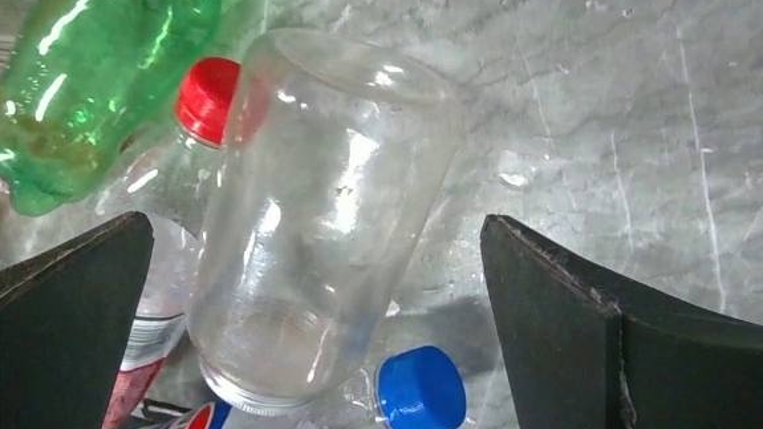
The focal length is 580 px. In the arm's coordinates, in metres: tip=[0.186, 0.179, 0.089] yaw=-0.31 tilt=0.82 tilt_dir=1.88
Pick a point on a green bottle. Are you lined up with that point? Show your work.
Green bottle: pixel (122, 19)
Spot straight below the gripper: (375, 194)
Gap right in the image ≈ -0.101 m
Gap up in the image ≈ 0.052 m
Image right, in the arm's axes = (cos(yaw), sin(yaw)) = (cos(-0.31), sin(-0.31)) = (0.952, -0.305)
Image up, in the arm's axes = (-sin(yaw), cos(yaw)) = (0.305, 0.952)
Move = gap right × image right + gap up × image up = -0.101 × (0.952, -0.305) + 0.052 × (0.305, 0.952) = (-0.080, 0.080) m
Goal = tip + move = (0.186, 0.179) + (-0.080, 0.080) = (0.106, 0.259) m
Distance to move = √((-0.080)² + 0.080²) = 0.113 m
Lined up (within 0.02 m)? 0.113 ≥ 0.02, so no
